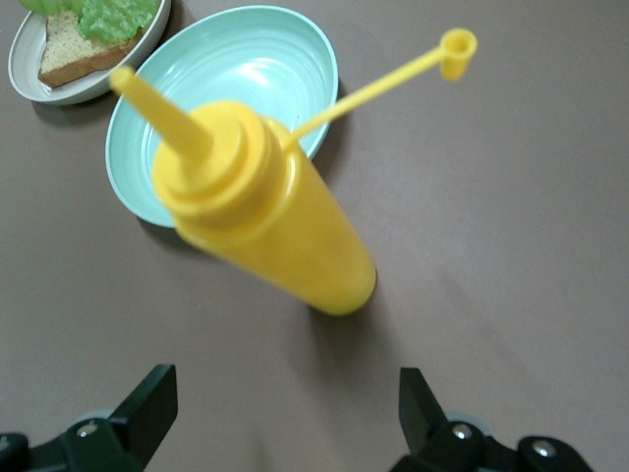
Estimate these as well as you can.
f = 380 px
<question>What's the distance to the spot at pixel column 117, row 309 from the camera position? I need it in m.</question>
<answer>0.286 m.</answer>
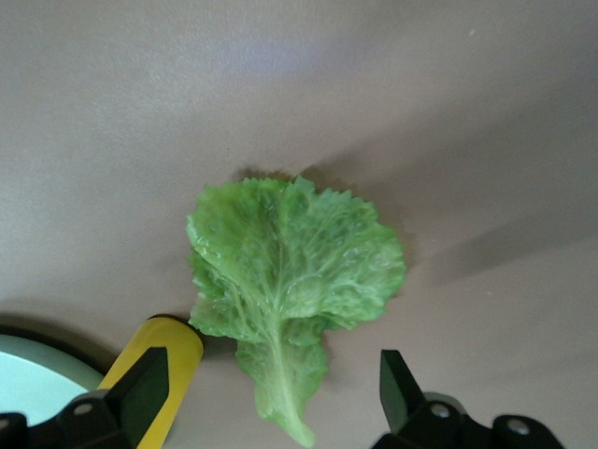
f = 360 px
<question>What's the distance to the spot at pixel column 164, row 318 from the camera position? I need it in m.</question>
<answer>0.239 m.</answer>
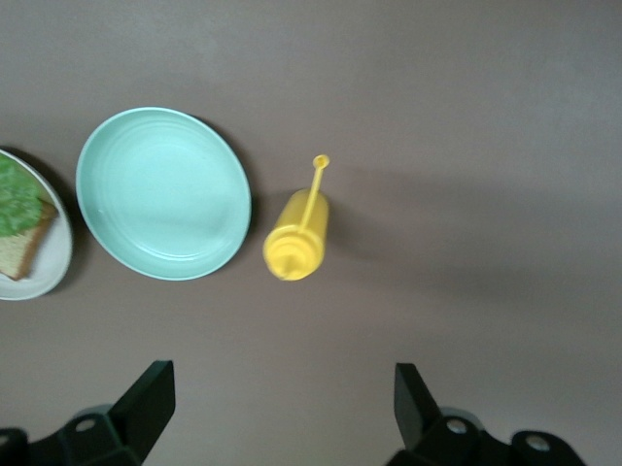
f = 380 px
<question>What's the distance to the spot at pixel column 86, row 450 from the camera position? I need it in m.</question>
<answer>0.095 m.</answer>
